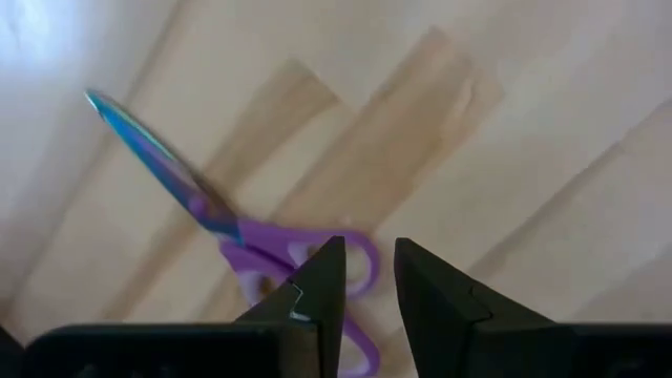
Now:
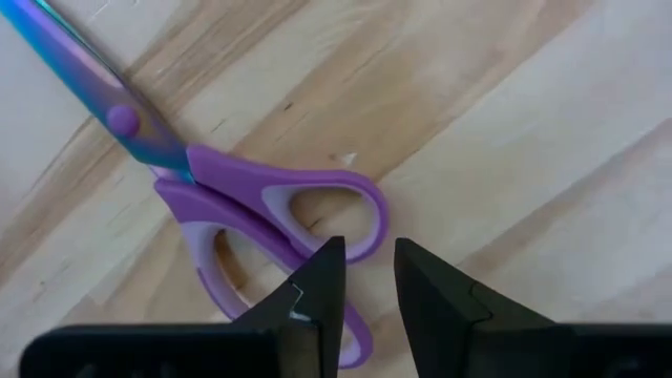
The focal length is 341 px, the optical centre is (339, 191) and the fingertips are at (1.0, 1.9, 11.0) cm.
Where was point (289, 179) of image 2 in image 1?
[306, 236]
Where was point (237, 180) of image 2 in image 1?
[271, 240]
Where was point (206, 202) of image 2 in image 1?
[252, 257]
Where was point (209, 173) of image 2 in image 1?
[253, 237]
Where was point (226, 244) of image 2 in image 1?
[268, 287]
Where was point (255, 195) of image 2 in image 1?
[284, 250]
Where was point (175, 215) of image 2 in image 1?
[233, 267]
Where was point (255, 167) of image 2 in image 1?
[283, 230]
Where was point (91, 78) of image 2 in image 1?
[178, 183]
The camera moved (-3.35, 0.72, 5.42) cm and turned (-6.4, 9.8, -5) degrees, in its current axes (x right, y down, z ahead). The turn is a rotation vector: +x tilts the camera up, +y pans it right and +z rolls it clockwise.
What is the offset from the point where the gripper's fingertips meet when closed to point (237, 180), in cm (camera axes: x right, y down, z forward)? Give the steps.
Match in image 1: (271, 240)
Lens distortion: small
Without the rotation = (271, 240) rotated by (6.4, -9.8, 5) degrees = (206, 194)
Shift in x = 206 - 237 = -31 px
Pixels from centre = 206 - 339 = -133 px
Depth = (focal length * move right - pixels from centre * move ahead) / shift = (341 * (-3.35) - (-133) * 5.42) / (-31) = (-1142.35 - (-720.86)) / (-31) = -421.49 / (-31) = 13.6 cm
Right of the camera = (x - centre x) * depth / focal length = (237 - 339) * 13.6 / 341 = -4.1 cm
Down from the camera = (y - centre y) * depth / focal length = (180 - 191) * 13.6 / 341 = -0.4 cm
From the fingertips = (right, down, depth) - fingertips = (-4.1, -0.4, 13.6) - (1.0, 1.9, 11.0) = (-5.1, -2.3, 2.6) cm
Would closing now pinch that exact spot? no
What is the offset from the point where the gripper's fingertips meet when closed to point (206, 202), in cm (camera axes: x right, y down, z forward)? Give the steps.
Match in image 1: (252, 257)
Lens distortion: small
Without the rotation = (252, 257) rotated by (6.4, -9.8, 5) degrees = (184, 210)
Shift in x = 184 - 206 = -22 px
Pixels from centre = 184 - 339 = -155 px
Depth = (focal length * move right - pixels from centre * move ahead) / shift = (341 * (-3.35) - (-155) * 5.42) / (-22) = (-1142.35 - (-840.1)) / (-22) = -302.25 / (-22) = 13.7 cm
Right of the camera = (x - centre x) * depth / focal length = (206 - 339) * 13.7 / 341 = -5.3 cm
Down from the camera = (y - centre y) * depth / focal length = (202 - 191) * 13.7 / 341 = 0.4 cm
From the fingertips = (right, down, depth) - fingertips = (-5.3, 0.4, 13.7) - (1.0, 1.9, 11.0) = (-6.3, -1.5, 2.7) cm
Would closing now pinch that exact spot? no
